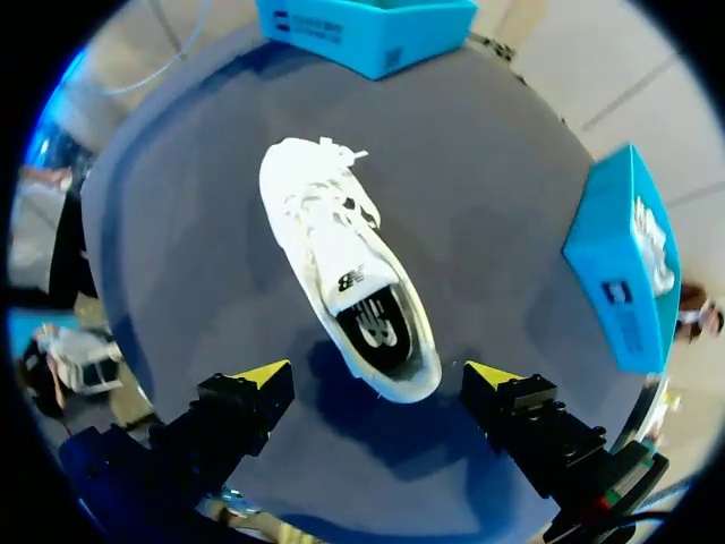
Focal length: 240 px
**Question:** Is the white shoe less wide than 200 mm? (Y/N)
**Answer:** Y

**Question:** How far should the insole at (x=376, y=328) move left/right, up/down and forward/back, in the camera's frame, to reach where the white shoe at (x=360, y=294) is? (in millimetres)
**Answer:** 10 mm to the left, then 35 mm up, then 62 mm back

